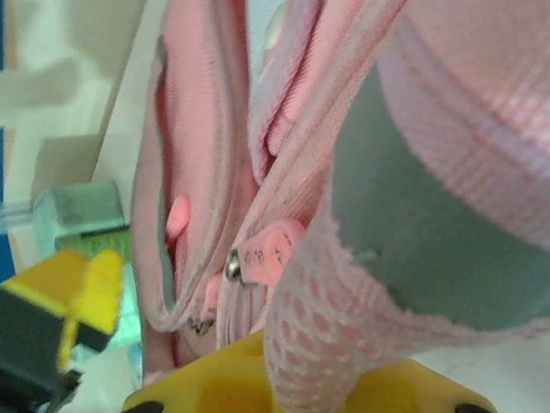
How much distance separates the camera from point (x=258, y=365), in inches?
about 3.0 inches
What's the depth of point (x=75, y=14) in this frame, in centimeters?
about 53.8 centimeters
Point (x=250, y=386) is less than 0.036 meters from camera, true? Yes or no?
no
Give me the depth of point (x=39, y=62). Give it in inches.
about 23.2 inches
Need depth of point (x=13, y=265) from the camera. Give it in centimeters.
about 87.4 centimeters
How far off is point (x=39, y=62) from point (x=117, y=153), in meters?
about 0.157 meters
